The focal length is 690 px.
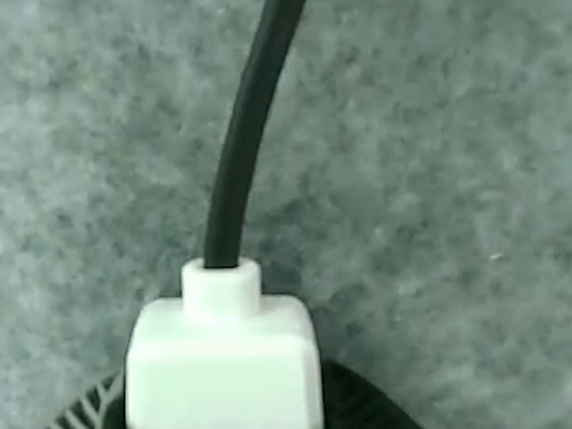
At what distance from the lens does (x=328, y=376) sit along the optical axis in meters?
0.12

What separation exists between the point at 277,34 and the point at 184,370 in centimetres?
5.0

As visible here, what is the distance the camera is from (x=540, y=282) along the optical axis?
135 millimetres

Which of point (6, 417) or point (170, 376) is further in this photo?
point (6, 417)

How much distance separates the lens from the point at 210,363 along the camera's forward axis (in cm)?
10.3

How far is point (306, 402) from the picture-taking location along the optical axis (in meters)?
0.11

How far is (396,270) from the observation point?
13.4 centimetres

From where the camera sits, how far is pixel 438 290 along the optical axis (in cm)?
13.5

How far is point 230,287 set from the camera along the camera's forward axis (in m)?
0.11

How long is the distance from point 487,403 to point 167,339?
7.3cm

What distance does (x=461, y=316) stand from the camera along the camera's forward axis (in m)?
0.14

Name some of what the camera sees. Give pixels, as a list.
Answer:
- black cord (257, 114)
- grey tabletop (543, 130)

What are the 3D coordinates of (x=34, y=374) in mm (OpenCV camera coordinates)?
(-52, 33, 139)

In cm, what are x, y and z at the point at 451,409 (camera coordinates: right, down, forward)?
(3.4, 4.0, 14.4)

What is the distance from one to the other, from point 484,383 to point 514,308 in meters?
0.02
